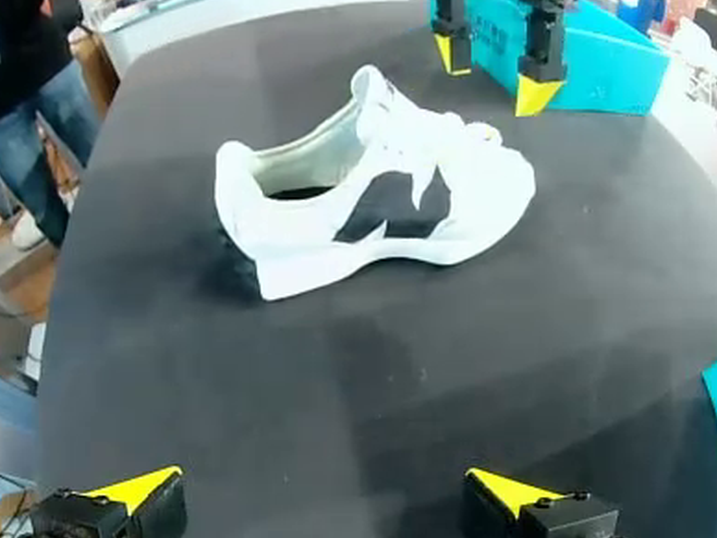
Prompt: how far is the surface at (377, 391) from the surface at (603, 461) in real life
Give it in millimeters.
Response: 195 millimeters.

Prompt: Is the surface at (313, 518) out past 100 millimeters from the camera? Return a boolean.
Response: True

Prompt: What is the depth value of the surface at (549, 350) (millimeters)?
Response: 291 millimeters.

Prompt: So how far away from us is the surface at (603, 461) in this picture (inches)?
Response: 9.2 inches.

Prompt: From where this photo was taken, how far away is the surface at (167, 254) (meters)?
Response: 0.361 meters.

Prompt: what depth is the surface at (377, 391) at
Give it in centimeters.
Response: 27.6 centimeters.

